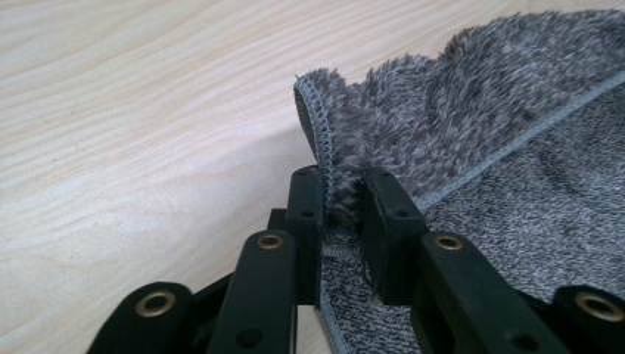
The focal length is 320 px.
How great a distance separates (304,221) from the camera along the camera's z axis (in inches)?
3.09

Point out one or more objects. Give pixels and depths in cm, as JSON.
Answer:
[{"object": "grey towel", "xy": [472, 126], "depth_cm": 15.5}]

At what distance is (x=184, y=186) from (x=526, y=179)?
0.18 metres

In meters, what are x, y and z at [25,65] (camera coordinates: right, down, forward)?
(-0.153, -0.059, 0.170)

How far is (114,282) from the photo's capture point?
0.13 meters

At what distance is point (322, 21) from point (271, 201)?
133 mm

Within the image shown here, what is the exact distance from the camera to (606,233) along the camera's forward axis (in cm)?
16.9

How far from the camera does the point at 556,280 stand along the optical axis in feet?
0.50

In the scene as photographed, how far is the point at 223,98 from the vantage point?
0.18 metres

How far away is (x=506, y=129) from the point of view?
0.16 metres

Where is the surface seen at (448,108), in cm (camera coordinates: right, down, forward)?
(6.7, -3.3, 15.4)

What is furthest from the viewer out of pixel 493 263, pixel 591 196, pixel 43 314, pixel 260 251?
pixel 591 196

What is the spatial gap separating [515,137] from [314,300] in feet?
0.47

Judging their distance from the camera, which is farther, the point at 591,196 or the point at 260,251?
the point at 591,196

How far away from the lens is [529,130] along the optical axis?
0.17 metres

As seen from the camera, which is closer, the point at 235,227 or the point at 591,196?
the point at 235,227

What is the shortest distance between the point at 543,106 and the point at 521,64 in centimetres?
2.6

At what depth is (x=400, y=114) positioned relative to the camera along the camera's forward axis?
0.15m
